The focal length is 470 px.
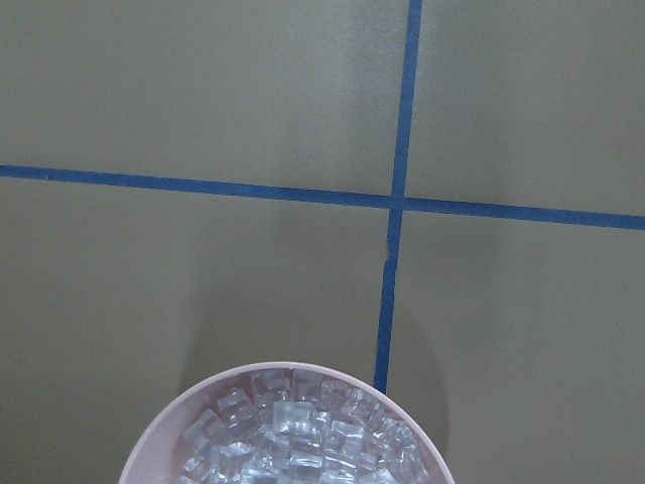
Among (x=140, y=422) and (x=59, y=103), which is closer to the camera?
(x=140, y=422)

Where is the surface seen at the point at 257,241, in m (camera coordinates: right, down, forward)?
(-0.053, 0.001, 0.370)

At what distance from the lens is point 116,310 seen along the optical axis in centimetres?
37.6

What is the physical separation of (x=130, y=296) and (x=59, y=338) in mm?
68

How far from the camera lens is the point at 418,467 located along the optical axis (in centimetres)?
29.3

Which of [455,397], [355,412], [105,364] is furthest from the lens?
[105,364]

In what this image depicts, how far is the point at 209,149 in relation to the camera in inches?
14.89

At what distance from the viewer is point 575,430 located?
13.34 inches

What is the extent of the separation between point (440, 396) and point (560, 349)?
9.5 centimetres

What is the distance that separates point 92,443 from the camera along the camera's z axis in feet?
1.216

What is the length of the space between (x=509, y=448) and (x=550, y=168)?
0.210m

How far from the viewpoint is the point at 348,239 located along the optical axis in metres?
0.363

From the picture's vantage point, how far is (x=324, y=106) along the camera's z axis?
372 mm

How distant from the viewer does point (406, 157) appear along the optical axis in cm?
36.3

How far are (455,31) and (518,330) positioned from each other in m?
0.236

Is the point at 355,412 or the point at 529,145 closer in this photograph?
the point at 355,412

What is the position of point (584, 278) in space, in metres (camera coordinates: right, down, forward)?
(0.193, 0.028, 0.345)

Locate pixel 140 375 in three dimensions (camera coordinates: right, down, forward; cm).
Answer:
(-14.6, 10.8, 37.1)

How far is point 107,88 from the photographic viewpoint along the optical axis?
0.390m

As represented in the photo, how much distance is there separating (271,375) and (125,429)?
0.153 metres

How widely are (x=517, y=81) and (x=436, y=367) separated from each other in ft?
0.748

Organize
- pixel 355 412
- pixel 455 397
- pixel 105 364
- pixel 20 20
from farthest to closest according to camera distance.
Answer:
pixel 20 20, pixel 105 364, pixel 455 397, pixel 355 412
